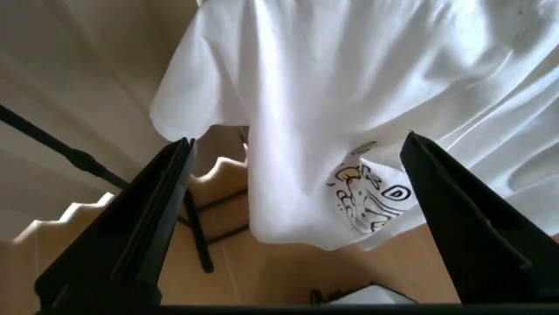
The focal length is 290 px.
pixel (x=126, y=31) z distance from camera:
0.65 meters
pixel (x=31, y=188) z-depth:
1.08 meters
measured depth of pixel (x=258, y=252):
1.30 meters
pixel (x=268, y=282) distance to camera:
1.24 meters
lens-to-pixel (x=287, y=256) distance:
1.28 meters
pixel (x=50, y=223) observed depth:
1.41 meters
distance camera to pixel (x=27, y=275):
1.32 meters
